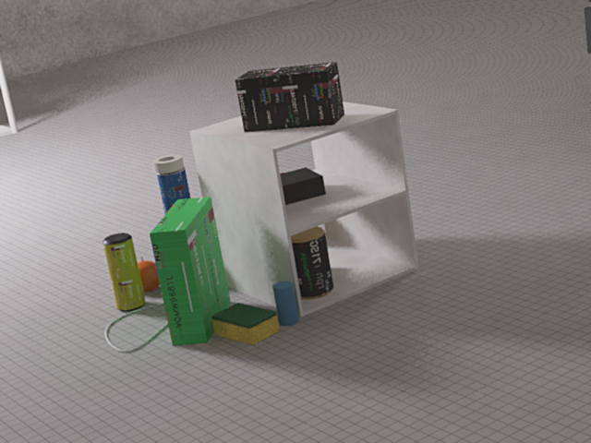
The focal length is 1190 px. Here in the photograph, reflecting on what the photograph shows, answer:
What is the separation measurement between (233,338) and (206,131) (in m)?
0.389

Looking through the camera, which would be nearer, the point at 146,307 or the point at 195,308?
the point at 195,308

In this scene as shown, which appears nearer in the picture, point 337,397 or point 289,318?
point 337,397

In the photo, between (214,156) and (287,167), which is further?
(287,167)

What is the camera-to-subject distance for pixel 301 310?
1.972 meters

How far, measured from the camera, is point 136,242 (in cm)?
251.4

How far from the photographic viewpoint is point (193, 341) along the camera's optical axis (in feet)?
6.348

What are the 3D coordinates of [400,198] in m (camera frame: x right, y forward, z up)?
(0.183, 2.073, 0.039)

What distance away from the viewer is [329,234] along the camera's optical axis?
2306 mm

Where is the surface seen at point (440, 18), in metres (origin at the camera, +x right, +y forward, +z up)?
(0.570, 4.667, 0.795)

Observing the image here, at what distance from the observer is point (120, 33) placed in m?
5.220

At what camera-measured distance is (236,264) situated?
6.930 ft

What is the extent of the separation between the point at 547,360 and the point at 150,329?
696 mm

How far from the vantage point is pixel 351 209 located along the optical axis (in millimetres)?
2000

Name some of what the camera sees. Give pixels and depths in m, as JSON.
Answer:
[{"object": "sponge", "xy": [246, 323], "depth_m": 1.890}]

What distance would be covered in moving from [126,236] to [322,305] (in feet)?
1.234

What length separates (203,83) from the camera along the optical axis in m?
4.151

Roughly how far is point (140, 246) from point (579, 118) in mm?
1139
